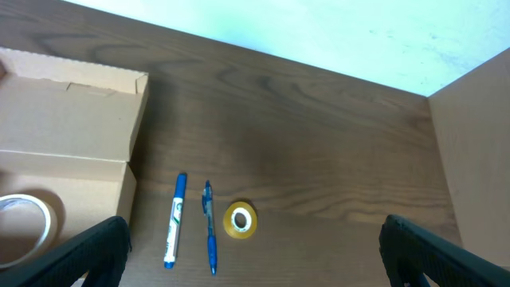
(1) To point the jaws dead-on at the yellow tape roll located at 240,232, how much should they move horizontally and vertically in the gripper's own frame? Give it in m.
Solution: 0.022 m left / 0.232 m down
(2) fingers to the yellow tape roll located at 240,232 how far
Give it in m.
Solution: 0.338 m
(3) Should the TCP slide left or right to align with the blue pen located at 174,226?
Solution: left
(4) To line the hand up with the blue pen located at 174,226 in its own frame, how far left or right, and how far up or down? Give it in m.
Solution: 0.122 m left / 0.209 m down
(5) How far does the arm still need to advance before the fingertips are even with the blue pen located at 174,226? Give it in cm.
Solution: 23.3 cm
